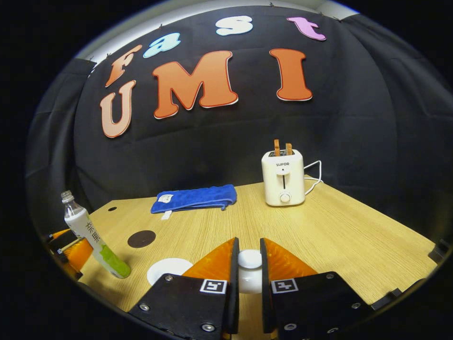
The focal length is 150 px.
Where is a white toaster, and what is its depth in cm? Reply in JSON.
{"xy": [282, 166], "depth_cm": 40.5}
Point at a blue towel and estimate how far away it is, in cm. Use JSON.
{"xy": [217, 196], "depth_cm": 53.7}
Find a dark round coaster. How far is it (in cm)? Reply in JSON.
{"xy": [143, 236], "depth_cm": 32.7}
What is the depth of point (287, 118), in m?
0.597
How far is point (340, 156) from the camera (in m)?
0.623
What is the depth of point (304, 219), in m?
0.346
